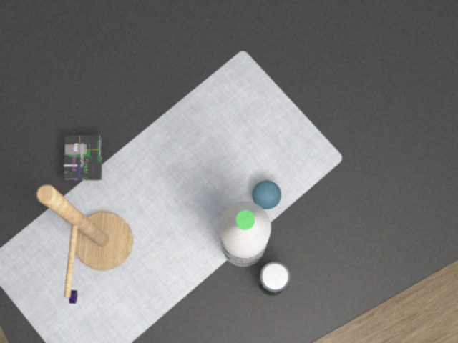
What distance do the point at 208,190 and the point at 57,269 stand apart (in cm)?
33.5

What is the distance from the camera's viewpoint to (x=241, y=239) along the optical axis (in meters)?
1.312

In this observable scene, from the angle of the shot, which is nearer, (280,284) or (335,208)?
(280,284)

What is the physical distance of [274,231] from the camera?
1.582 m

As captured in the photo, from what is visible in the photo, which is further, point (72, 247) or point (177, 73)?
point (177, 73)

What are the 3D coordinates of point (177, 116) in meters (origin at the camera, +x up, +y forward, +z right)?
(0.112, 1.633, -0.105)

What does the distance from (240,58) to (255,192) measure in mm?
298

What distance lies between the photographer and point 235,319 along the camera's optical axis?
1.546 metres

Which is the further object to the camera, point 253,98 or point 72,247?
point 253,98

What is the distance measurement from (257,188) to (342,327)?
0.834 m

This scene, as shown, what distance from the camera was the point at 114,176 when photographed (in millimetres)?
1607

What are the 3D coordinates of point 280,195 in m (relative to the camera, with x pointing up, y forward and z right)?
(-0.047, 1.560, 0.101)

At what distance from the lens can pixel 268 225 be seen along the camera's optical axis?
133.9 centimetres

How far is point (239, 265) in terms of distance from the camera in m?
1.552

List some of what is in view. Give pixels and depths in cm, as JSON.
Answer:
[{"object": "bottle", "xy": [244, 233], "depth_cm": 129.7}, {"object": "can", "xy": [273, 279], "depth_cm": 142.9}]

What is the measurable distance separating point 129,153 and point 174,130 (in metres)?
0.102

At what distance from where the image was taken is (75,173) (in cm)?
157.9

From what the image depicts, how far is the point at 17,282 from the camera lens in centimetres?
156.3
